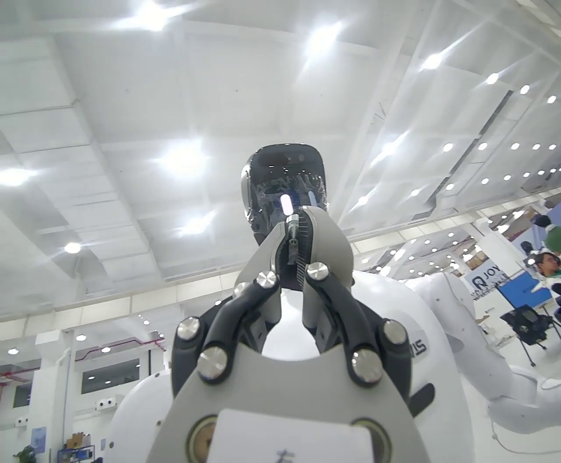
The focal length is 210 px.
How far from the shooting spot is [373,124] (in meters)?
3.79

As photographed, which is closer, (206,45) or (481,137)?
(206,45)

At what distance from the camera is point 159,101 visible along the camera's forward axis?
277.8 centimetres

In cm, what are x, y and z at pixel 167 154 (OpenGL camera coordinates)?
(-197.2, 108.3, -324.9)

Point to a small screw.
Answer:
[291, 233]

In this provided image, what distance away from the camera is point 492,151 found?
471.1cm

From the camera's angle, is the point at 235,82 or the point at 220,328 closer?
the point at 220,328

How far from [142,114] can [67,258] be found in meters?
3.32

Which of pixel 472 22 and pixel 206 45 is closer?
pixel 206 45

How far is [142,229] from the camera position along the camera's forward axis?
4.00 meters

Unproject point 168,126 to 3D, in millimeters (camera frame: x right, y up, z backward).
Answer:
(-1819, 1433, -3018)

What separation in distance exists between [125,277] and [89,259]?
32.16 inches

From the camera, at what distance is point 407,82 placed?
3417mm

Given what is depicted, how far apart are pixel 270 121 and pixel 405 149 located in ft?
9.22

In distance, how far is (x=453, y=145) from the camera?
4456 millimetres

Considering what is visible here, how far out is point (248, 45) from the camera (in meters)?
2.65

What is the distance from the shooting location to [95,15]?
2.02m

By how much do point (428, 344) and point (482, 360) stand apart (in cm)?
28.8
